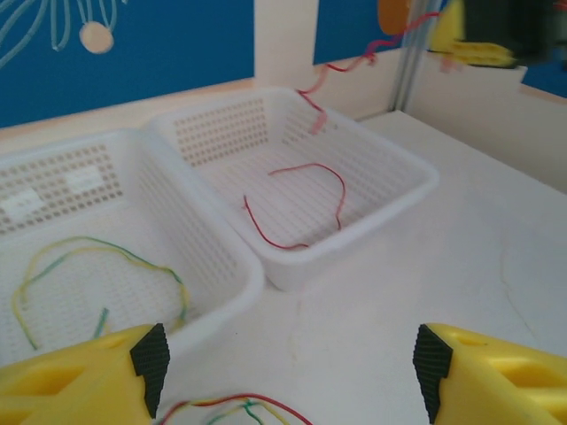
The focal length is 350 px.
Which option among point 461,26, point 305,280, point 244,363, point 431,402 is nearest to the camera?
point 431,402

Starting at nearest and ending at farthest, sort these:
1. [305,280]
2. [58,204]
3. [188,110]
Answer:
[305,280]
[58,204]
[188,110]

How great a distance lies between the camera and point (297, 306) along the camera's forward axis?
1.297ft

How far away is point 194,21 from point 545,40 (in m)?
0.418

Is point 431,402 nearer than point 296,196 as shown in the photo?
Yes

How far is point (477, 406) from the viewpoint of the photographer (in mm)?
65

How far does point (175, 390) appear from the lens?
32.1 cm

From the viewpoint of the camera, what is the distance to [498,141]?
690mm

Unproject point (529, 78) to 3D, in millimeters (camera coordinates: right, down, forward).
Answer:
(434, -237, 611)

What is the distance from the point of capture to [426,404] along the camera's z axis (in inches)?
3.47

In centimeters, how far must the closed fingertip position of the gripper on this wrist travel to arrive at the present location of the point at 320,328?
29.9

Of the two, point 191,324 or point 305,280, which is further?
point 305,280

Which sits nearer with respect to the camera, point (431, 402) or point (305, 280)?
point (431, 402)

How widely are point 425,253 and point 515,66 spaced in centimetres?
26.2

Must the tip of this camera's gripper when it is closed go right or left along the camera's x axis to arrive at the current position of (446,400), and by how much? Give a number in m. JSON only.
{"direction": "right", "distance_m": 0.035}

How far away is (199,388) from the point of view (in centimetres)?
32.3

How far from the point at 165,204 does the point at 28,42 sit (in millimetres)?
236

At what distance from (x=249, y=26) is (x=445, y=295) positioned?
471mm

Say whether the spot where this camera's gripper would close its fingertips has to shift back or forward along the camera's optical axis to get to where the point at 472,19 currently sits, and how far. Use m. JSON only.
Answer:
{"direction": "forward", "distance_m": 0.159}

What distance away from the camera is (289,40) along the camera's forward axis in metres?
0.585

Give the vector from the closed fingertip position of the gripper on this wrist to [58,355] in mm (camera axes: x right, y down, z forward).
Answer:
(-50, -4, -20)

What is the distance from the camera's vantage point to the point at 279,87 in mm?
617

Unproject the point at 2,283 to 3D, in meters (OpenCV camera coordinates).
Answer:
(-0.321, 0.082, 0.393)

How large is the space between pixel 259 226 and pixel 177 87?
9.62 inches

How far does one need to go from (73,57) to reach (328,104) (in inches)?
18.27

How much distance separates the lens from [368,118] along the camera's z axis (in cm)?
81.8

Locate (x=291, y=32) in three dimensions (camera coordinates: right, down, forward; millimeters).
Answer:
(13, -300, 579)
